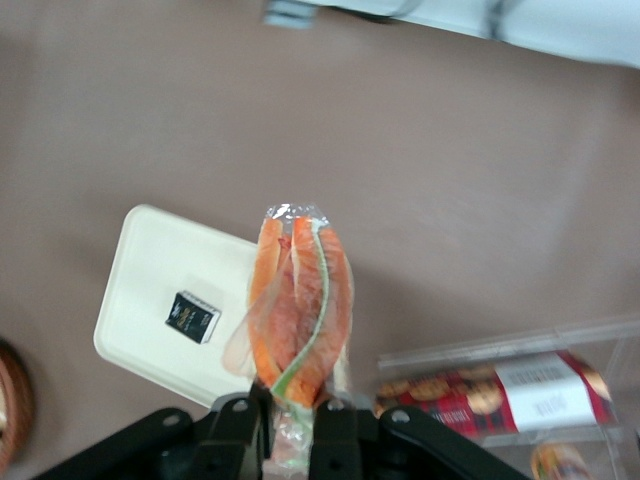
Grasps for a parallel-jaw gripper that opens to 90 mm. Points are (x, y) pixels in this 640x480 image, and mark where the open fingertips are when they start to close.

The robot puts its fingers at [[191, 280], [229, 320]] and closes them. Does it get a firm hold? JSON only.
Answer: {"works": false, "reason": "slips"}

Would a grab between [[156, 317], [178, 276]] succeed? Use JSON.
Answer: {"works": false, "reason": "misses"}

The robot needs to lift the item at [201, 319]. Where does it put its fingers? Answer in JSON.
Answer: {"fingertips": [[186, 340], [200, 288]]}

